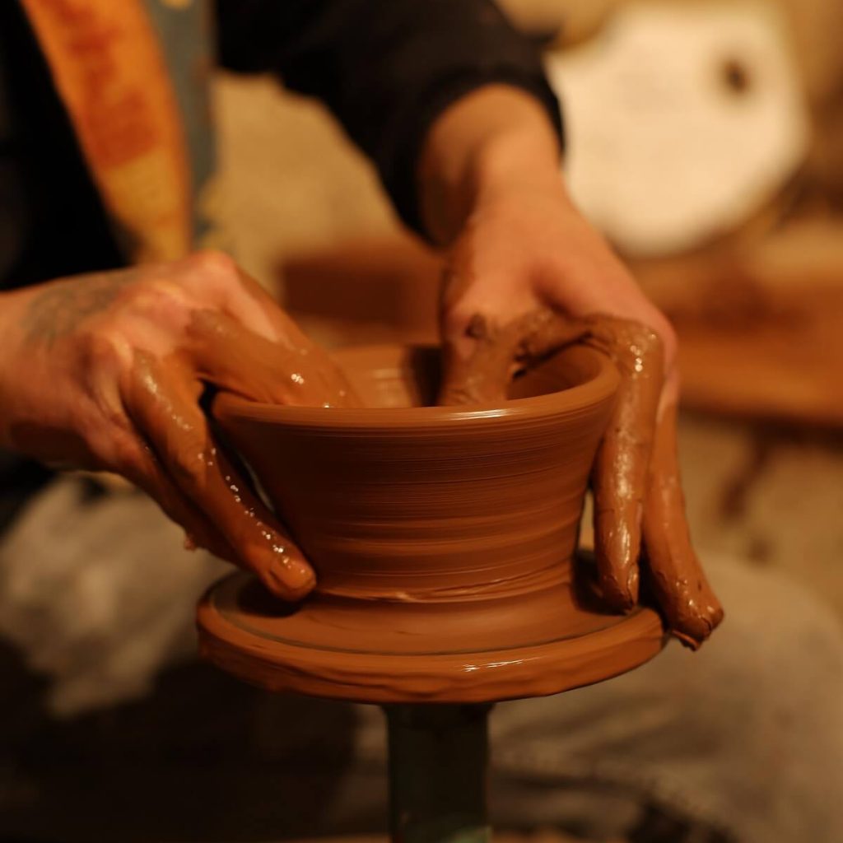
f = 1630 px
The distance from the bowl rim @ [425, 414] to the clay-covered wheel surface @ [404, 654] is 9.4 centimeters.
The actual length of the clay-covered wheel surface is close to 17.4 centimeters.
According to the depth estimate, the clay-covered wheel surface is 62.8 centimeters from the camera.
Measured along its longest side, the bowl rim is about 15.3 centimeters.
